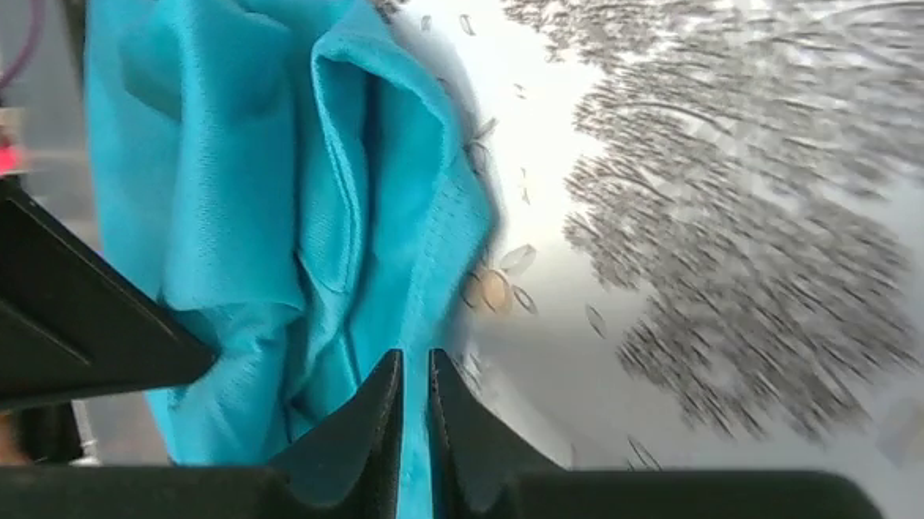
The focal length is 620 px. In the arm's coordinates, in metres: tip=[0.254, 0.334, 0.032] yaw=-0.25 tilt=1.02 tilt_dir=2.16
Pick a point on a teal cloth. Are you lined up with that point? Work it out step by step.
Teal cloth: at (290, 197)
Spot straight below the gripper: (440, 354)
Offset right in the picture ≈ -0.053 m
Offset up in the picture ≈ 0.034 m
Picture right, in the arm's axes = (cos(yaw), sin(yaw)) = (cos(-0.25), sin(-0.25)) = (0.969, -0.247)
Picture up, in the arm's axes = (-sin(yaw), cos(yaw)) = (0.247, 0.969)
Move = offset right * picture right + offset up * picture up = -0.053 * (0.969, -0.247) + 0.034 * (0.247, 0.969) = (-0.043, 0.046) m
Goal = tip + move = (0.254, 0.334) + (-0.043, 0.046) = (0.211, 0.380) m
Length of the move = sqrt((-0.043)^2 + 0.046^2) = 0.063 m
Lined up (within 0.02 m)? 0.063 >= 0.02, so no
